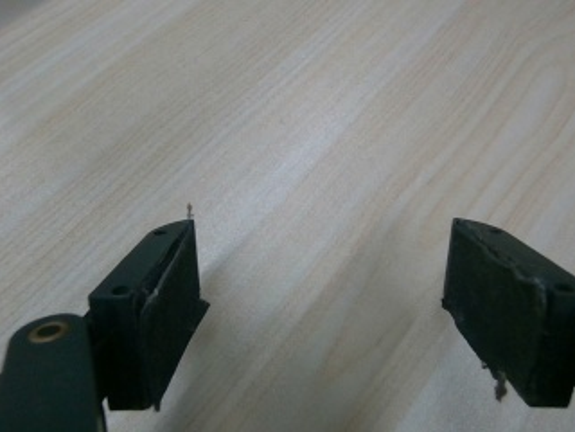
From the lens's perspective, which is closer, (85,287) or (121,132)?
(85,287)

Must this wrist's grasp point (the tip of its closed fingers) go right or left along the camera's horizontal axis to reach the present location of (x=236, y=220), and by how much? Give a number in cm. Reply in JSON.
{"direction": "left", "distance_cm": 2.8}

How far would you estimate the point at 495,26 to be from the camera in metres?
0.161

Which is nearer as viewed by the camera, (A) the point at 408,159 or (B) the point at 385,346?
(B) the point at 385,346

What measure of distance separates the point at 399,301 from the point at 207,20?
0.127 m

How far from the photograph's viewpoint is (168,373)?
0.241 feet

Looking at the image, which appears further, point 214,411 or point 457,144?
point 457,144

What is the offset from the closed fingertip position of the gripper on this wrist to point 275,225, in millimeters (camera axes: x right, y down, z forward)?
(-15, -3, 9)

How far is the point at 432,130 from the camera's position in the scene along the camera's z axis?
138mm

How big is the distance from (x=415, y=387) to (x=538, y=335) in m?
0.047

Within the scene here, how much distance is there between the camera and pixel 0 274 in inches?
4.36

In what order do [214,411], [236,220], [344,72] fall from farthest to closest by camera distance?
[344,72] > [236,220] > [214,411]

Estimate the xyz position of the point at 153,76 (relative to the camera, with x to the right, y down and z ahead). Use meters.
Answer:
(-0.048, -0.051, 0.141)

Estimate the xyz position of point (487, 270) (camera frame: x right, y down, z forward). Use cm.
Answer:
(4.0, 1.1, 7.7)

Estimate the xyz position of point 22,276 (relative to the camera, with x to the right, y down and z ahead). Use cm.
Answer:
(-7.6, 1.7, 11.1)

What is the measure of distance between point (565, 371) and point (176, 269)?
7.2 centimetres

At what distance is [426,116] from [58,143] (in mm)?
128

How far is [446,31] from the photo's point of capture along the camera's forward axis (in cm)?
15.8

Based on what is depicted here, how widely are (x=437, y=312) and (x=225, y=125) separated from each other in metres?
0.091

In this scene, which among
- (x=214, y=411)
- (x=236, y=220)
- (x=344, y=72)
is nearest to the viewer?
(x=214, y=411)

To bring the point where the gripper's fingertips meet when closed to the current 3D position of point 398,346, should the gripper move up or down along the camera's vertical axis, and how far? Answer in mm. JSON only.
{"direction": "down", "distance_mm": 30}

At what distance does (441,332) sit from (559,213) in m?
0.060

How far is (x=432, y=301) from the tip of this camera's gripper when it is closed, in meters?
0.036

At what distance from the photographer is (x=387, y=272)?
11.7cm

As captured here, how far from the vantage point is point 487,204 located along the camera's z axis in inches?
5.02

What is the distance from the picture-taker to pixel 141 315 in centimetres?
6.3

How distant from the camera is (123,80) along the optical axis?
13.9 cm
